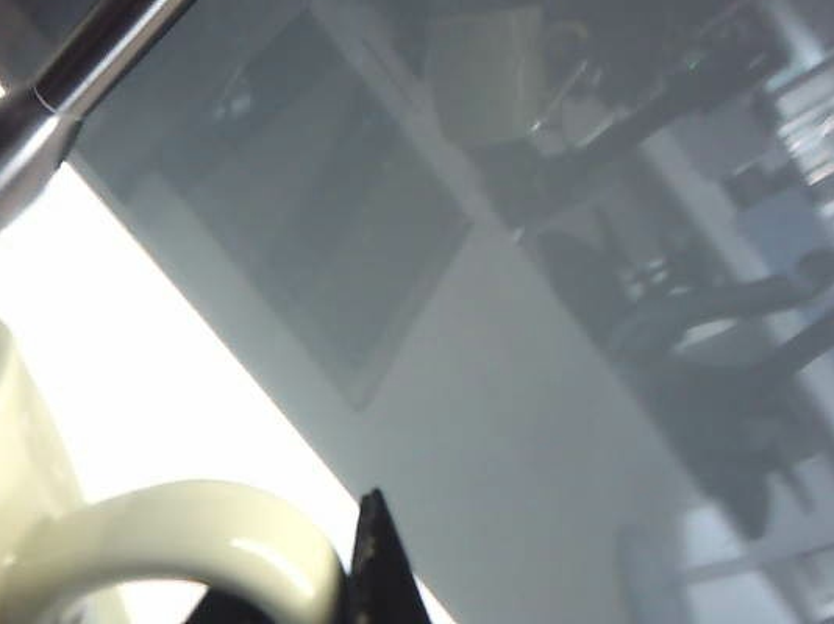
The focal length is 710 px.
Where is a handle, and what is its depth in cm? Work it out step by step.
Position in the image: (171, 548)
Endpoints: (14, 552), (335, 552)
Size in pixels = 335 - 14 = 321 px
Actual size ≈ 3.7 cm
Distance from the camera = focal length * actual size / size in pixels = 710 * 3.7 / 321 = 8.2 cm
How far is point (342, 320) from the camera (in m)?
0.38
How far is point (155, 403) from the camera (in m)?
0.41
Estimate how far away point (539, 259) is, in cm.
33.8
